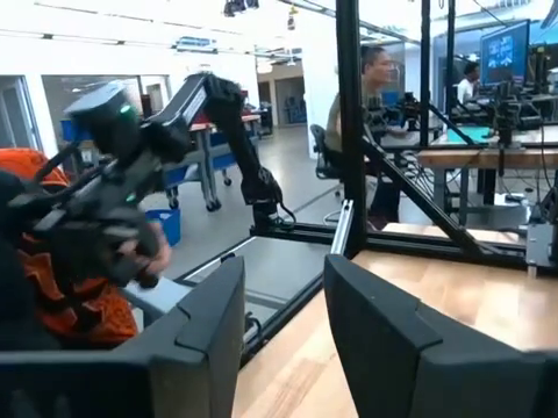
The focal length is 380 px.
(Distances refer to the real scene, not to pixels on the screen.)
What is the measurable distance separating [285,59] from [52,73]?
10.343 feet

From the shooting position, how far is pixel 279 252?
10.146ft

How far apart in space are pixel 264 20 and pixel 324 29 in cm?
93.0

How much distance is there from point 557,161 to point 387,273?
4.535 feet

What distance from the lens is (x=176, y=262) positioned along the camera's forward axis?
3.009m

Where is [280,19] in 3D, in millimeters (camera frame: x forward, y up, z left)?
(5446, 2768, -15)

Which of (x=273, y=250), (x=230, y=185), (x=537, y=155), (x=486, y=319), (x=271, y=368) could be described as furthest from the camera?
(x=230, y=185)

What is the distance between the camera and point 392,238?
32.07 inches

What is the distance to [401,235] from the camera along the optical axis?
2.678 feet

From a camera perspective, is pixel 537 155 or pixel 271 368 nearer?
pixel 271 368

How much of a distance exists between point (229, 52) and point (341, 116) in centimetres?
533.0

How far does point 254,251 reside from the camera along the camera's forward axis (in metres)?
3.166

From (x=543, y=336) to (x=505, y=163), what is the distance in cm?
149.0

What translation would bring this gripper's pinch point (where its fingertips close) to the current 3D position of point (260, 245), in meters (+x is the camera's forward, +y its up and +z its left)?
(3.160, -0.299, 0.168)

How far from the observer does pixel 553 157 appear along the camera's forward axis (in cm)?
164.5

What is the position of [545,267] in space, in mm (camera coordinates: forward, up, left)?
(630, -95, -428)

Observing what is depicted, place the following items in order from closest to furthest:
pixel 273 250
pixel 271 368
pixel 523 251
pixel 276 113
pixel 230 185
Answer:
1. pixel 271 368
2. pixel 523 251
3. pixel 273 250
4. pixel 230 185
5. pixel 276 113

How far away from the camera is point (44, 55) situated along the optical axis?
4.404m

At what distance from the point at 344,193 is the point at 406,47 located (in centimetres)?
488.7

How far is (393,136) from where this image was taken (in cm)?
243.6

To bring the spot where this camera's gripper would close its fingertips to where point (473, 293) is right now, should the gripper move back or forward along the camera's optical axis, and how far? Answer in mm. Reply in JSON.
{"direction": "forward", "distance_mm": 500}

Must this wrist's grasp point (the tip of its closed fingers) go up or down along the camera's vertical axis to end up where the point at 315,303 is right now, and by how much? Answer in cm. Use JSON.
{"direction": "down", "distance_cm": 13.7}

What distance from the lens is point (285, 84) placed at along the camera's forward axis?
5.662 m

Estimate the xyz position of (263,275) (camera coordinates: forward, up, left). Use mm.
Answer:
(2712, -480, 119)

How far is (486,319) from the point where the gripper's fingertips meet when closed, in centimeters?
53.3

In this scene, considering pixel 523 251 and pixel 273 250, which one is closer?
pixel 523 251

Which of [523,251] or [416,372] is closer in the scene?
[416,372]
